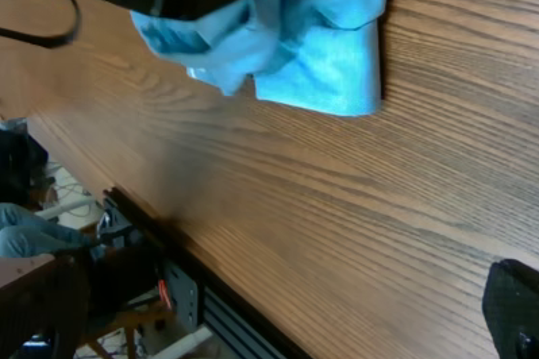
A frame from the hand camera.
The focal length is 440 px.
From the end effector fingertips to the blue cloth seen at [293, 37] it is 9.3 in.
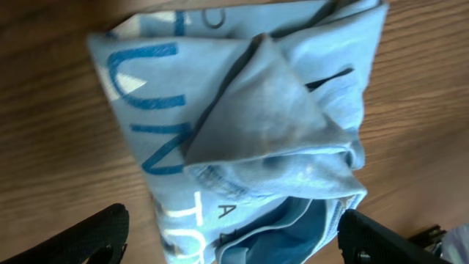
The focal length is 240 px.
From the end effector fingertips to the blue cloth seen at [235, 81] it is 2.6 in.
